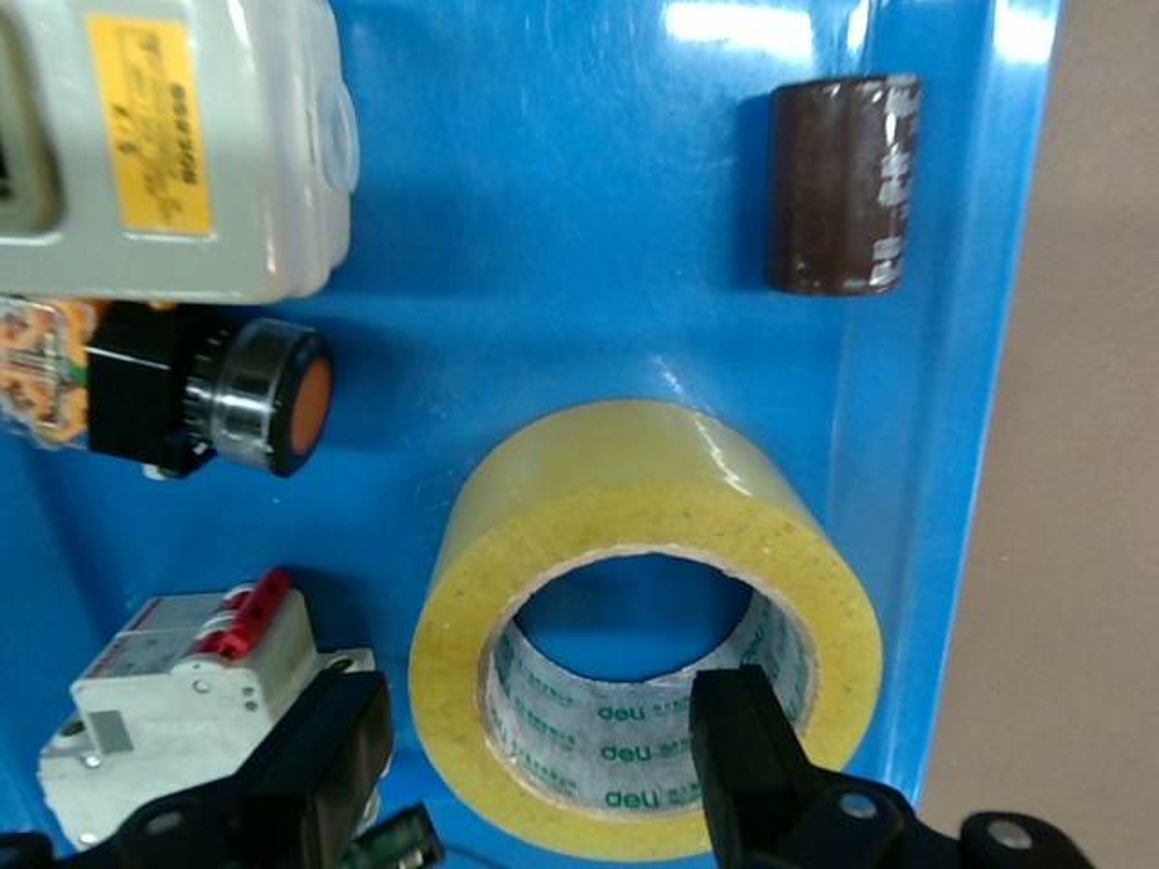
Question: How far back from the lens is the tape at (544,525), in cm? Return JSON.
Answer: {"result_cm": 14.4}

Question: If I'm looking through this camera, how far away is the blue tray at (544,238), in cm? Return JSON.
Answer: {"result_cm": 16.8}

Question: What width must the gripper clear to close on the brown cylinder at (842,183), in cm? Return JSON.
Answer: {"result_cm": 2.9}

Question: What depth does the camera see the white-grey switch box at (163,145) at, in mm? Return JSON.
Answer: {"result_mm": 108}

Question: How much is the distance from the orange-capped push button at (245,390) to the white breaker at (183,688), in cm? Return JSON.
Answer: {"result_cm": 7.9}

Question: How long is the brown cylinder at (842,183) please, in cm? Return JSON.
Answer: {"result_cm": 4.3}

